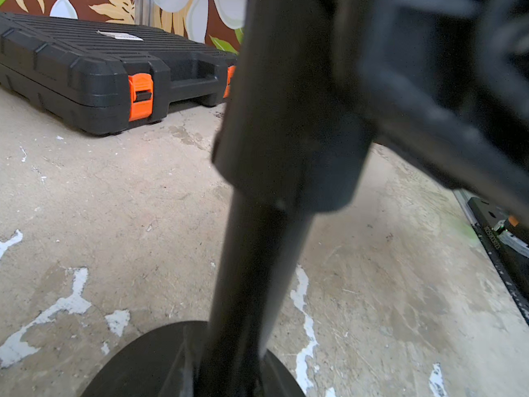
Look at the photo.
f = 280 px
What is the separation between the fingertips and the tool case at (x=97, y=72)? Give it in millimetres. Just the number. 292
